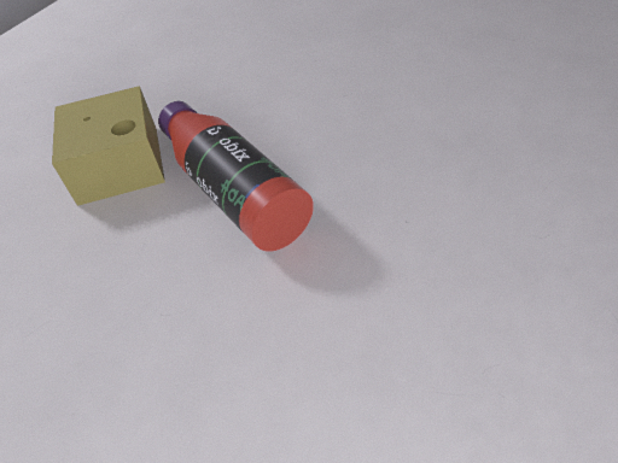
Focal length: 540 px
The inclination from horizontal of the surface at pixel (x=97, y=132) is 0 degrees.
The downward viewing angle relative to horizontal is 48 degrees.
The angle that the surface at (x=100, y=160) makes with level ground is 90 degrees.
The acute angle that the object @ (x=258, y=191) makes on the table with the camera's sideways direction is 53 degrees.
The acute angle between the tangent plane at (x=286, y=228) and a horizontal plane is 90 degrees.
